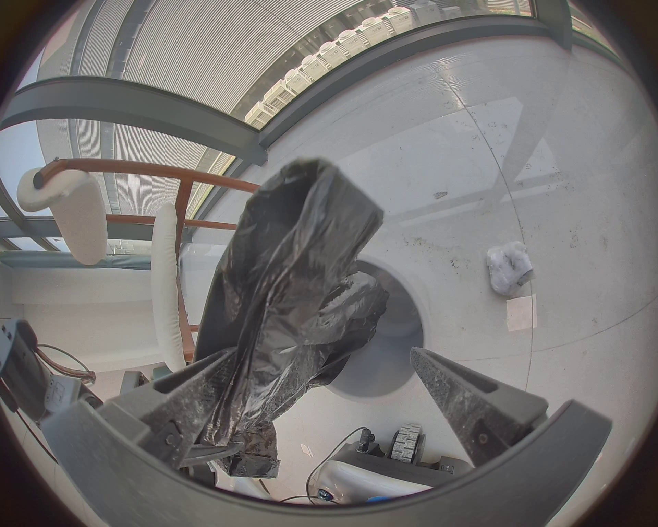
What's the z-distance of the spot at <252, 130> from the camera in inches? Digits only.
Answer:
27.4
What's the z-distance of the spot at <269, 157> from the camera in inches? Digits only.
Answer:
29.2
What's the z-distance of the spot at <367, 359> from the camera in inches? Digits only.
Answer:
12.6
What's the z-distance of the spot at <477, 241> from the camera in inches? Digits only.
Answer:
12.4
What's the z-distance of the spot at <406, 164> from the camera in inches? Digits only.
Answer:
15.9
